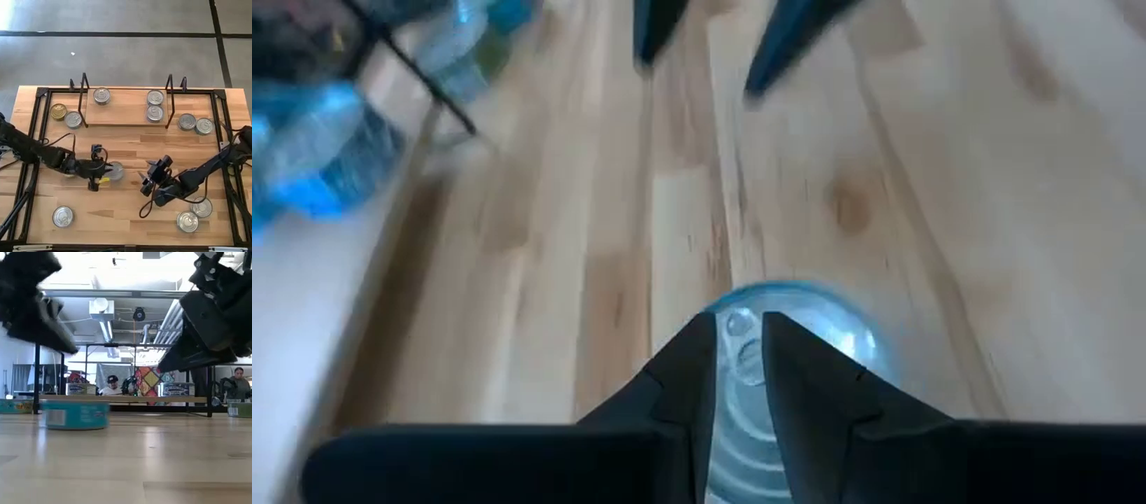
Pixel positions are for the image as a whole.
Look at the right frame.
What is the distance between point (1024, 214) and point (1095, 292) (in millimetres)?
42

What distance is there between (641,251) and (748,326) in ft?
0.33

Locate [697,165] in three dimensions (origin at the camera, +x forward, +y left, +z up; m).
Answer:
(0.278, 0.003, 0.056)

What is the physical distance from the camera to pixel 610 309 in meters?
0.24

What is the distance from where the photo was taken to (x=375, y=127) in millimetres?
295

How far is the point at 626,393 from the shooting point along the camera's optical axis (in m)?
0.07

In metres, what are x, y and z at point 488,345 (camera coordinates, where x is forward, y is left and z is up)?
(0.260, 0.123, -0.051)

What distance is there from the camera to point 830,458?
0.07 m

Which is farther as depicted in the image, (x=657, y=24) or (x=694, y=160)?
(x=694, y=160)

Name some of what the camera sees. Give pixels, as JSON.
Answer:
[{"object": "lid", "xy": [791, 309]}]

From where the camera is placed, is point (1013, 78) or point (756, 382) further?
point (1013, 78)

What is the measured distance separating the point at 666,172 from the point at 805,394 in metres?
0.23

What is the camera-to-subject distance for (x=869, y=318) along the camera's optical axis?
0.20 metres

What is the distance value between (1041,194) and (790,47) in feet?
0.43

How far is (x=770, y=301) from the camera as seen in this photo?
0.18 m

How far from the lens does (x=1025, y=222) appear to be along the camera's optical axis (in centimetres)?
19.7

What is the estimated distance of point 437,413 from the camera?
248 mm

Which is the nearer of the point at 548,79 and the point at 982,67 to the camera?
the point at 982,67
